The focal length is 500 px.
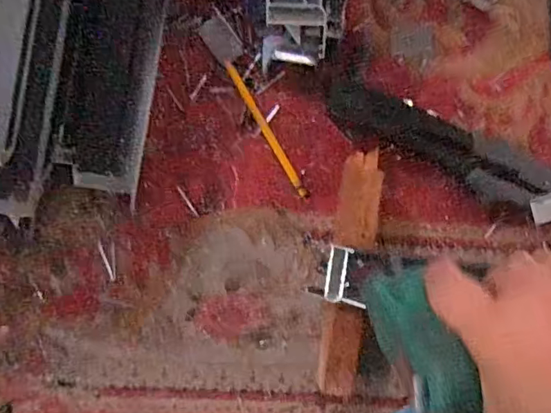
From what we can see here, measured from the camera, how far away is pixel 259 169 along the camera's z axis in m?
0.489

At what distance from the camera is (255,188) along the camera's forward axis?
490mm

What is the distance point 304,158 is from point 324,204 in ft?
0.161

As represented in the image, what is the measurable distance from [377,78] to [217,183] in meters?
0.187

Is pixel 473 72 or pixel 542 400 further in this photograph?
pixel 473 72

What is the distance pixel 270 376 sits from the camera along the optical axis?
1.626ft

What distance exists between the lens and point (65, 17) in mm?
418

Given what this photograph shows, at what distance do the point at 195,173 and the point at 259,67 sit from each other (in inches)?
4.65

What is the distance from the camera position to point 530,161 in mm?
492

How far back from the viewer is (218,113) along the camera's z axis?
484 millimetres

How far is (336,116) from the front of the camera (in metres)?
0.483

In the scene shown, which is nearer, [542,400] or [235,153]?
[542,400]

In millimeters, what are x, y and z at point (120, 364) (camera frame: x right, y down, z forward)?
(-147, 149, 485)

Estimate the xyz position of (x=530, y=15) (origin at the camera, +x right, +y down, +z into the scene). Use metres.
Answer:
(0.255, -0.191, 0.492)

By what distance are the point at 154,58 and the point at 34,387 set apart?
12.85 inches

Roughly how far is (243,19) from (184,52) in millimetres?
63

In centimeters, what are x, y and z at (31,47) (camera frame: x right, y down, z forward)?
(-18.8, -12.3, 39.8)

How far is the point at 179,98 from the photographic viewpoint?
478 mm

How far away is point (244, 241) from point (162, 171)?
0.336 ft

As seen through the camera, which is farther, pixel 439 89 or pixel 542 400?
pixel 439 89

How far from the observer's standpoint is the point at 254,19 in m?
0.470
